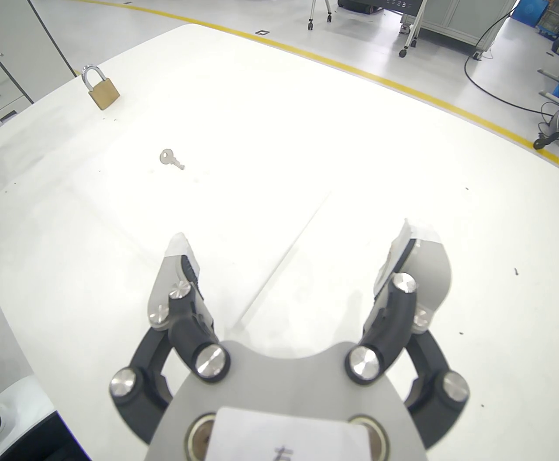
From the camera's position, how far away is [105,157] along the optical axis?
27.9 cm

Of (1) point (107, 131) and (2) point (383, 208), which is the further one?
(1) point (107, 131)

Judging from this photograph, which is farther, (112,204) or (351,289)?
(112,204)

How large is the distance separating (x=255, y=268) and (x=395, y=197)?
18.6cm

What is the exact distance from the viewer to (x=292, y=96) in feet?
1.152

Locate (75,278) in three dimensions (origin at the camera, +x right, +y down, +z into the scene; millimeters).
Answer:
(-222, 62, 200)

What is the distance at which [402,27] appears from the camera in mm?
2244

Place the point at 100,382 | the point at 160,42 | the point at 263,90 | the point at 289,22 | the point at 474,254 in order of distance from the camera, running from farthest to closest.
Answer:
the point at 289,22 > the point at 160,42 > the point at 263,90 > the point at 474,254 > the point at 100,382

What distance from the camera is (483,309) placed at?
0.191 meters

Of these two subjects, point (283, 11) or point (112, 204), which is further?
point (283, 11)

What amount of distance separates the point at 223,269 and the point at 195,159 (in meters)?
0.161

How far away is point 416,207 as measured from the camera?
24.6cm

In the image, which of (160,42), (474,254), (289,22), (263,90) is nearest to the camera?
(474,254)

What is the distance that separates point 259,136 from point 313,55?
2162mm

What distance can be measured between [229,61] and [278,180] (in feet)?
1.075

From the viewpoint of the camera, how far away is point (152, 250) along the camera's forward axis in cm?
21.5

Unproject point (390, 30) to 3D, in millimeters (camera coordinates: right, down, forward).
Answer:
(1221, -2208, 2277)

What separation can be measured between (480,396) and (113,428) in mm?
308

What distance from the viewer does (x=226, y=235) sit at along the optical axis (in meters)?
0.224

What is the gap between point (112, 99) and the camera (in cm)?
33.8

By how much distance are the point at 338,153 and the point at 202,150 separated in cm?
18.8

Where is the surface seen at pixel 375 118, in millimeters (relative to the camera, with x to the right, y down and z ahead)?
(143, -160, 325)

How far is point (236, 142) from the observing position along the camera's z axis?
29.2 centimetres
